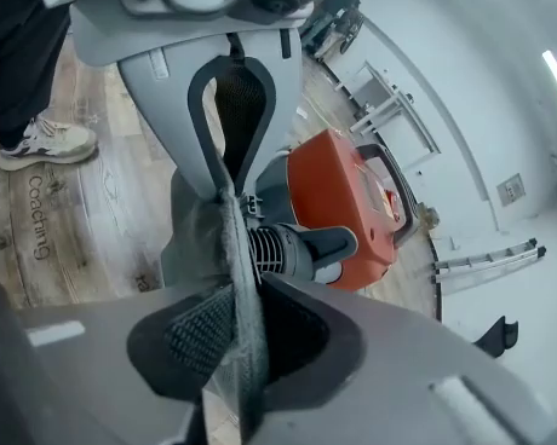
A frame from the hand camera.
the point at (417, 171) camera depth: 330.8 centimeters
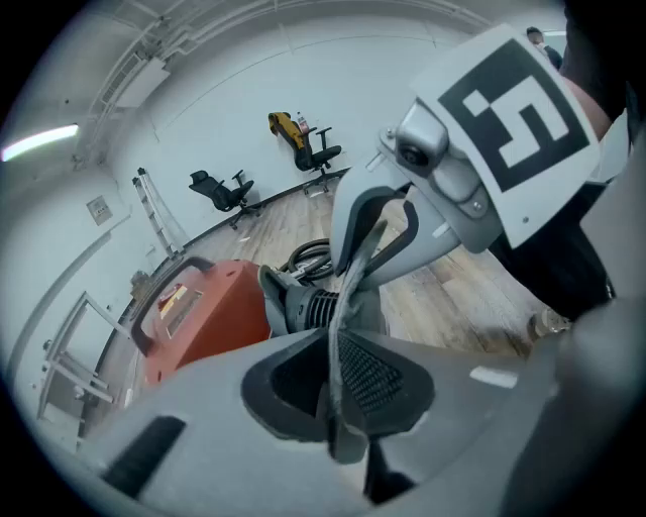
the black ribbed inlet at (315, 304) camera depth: 14.0 centimeters
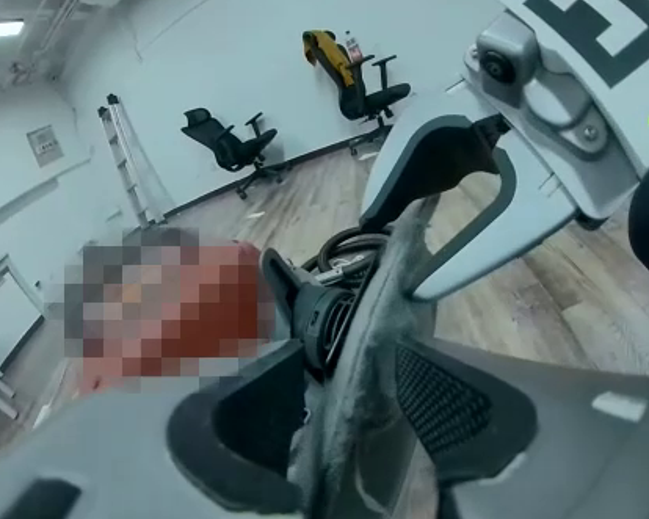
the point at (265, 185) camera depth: 240.2 centimeters
